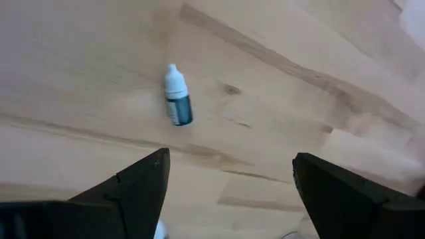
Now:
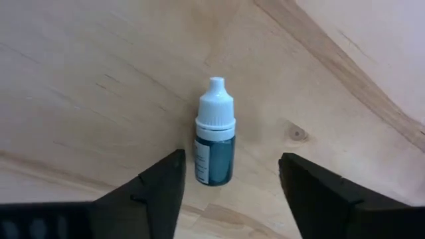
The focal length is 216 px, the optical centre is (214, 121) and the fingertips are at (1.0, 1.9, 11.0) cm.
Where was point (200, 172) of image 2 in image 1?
[173, 119]
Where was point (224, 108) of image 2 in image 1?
[178, 80]
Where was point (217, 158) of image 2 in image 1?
[180, 109]
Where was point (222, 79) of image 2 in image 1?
[174, 65]
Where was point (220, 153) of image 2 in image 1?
[181, 105]
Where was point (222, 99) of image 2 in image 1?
[176, 76]
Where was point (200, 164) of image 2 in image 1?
[172, 113]
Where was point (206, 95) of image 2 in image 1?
[166, 75]
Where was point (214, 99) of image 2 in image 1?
[171, 77]
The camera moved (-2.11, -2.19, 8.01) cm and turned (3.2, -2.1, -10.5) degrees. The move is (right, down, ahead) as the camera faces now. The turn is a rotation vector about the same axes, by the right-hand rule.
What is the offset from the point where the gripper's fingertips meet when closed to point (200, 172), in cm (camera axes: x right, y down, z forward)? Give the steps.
Same point in image 1: (173, 119)
Lens distortion: small
Corrected for the turn = (173, 119) rotated by (-3.2, 2.1, 10.5) degrees = (181, 124)
Parallax in y = 124 - 172 = -48 px
Pixels from centre = 124 - 121 = 3 px
Depth = (focal length * move down - pixels from centre * move ahead) / parallax = (216 * (-2.19) - 3 * 8.01) / (-48) = (-473.04 - 24.03) / (-48) = -497.07 / (-48) = 10.4 cm
Right of the camera = (x - centre x) * depth / focal length = (200 - 214) * 10.4 / 216 = -0.7 cm
Down from the camera = (y - centre y) * depth / focal length = (172 - 121) * 10.4 / 216 = 2.5 cm
From the fingertips = (right, down, depth) - fingertips = (-0.7, 2.5, 10.4) - (1.0, 1.9, 11.0) = (-1.7, 0.6, -0.6) cm
Between the fingers? yes
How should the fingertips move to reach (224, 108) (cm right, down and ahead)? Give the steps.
Same point in image 1: (178, 80)
Lens distortion: small
Corrected for the turn = (178, 80) rotated by (-3.2, 2.1, 10.5) degrees = (193, 87)
Parallax in x = 193 - 224 = -31 px
Pixels from centre = 193 - 214 = -21 px
Depth = (focal length * move right - pixels from centre * move ahead) / parallax = (216 * (-2.11) - (-21) * 8.01) / (-31) = (-455.76 - (-168.21)) / (-31) = -287.55 / (-31) = 9.3 cm
Right of the camera = (x - centre x) * depth / focal length = (224 - 214) * 9.3 / 216 = 0.4 cm
Down from the camera = (y - centre y) * depth / focal length = (108 - 121) * 9.3 / 216 = -0.6 cm
From the fingertips = (right, down, depth) - fingertips = (0.4, -0.6, 9.3) - (1.0, 1.9, 11.0) = (-0.6, -2.5, -1.7) cm
Between the fingers? no
